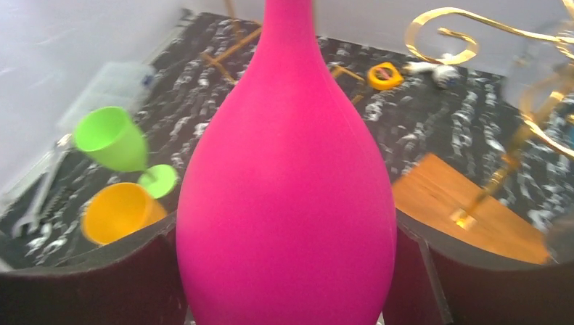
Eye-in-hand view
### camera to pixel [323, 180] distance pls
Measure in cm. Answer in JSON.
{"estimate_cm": 7.4}

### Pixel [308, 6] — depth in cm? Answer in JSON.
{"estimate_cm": 7.4}

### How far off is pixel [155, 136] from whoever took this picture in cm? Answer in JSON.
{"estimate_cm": 66.1}

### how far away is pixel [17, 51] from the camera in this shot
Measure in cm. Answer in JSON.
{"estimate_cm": 63.6}

